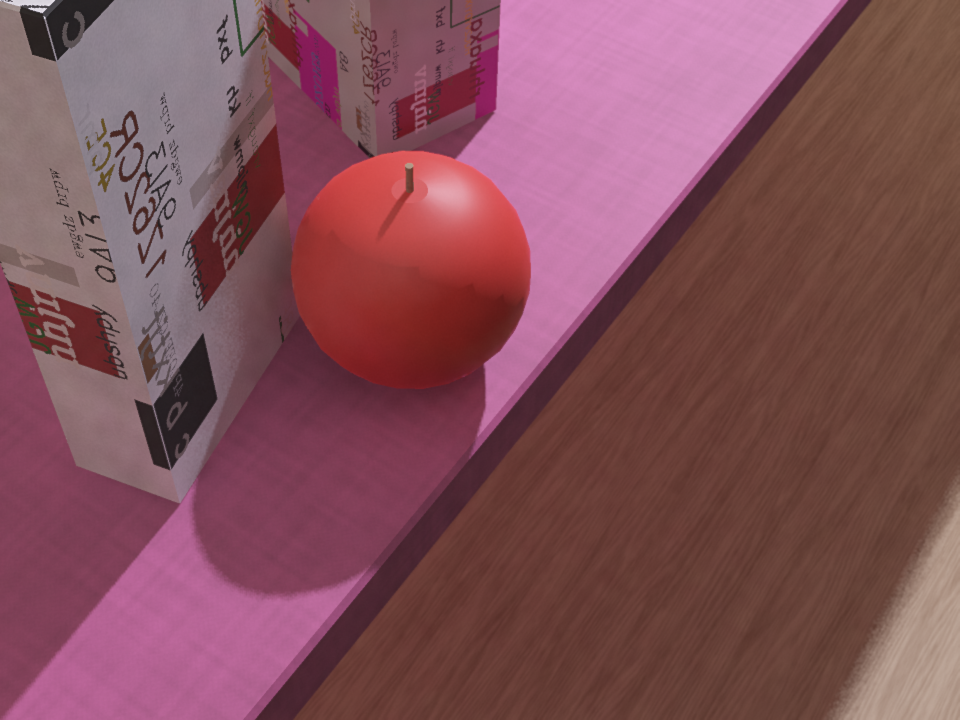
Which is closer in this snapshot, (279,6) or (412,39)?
(412,39)

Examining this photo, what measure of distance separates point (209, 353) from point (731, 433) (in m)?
1.089

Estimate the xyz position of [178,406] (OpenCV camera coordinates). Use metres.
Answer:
(-0.090, 0.014, 0.398)

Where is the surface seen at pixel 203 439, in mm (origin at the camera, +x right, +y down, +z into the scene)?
(-88, 25, 423)

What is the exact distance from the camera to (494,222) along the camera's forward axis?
0.414 m

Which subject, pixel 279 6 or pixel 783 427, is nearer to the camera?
pixel 279 6

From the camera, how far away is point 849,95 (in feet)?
5.869

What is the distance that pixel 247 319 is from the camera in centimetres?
42.7

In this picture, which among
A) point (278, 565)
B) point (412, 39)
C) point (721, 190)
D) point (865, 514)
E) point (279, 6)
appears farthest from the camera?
point (721, 190)

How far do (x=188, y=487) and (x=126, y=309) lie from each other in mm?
92

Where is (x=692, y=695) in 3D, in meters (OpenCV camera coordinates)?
(0.198, 0.312, 1.245)

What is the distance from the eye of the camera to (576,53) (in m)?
0.567

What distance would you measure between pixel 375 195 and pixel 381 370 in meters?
0.054

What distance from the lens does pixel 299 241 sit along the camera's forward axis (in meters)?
0.422

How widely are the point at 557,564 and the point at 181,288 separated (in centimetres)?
99.2

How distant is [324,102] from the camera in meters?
0.534

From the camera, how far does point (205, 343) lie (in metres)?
0.402

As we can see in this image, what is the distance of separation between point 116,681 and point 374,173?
17.0cm

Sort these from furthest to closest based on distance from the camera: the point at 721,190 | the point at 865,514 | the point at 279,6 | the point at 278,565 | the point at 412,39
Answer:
the point at 721,190, the point at 865,514, the point at 279,6, the point at 412,39, the point at 278,565

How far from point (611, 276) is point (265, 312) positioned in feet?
0.422

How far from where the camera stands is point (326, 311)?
1.353 feet

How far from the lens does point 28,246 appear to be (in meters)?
0.344
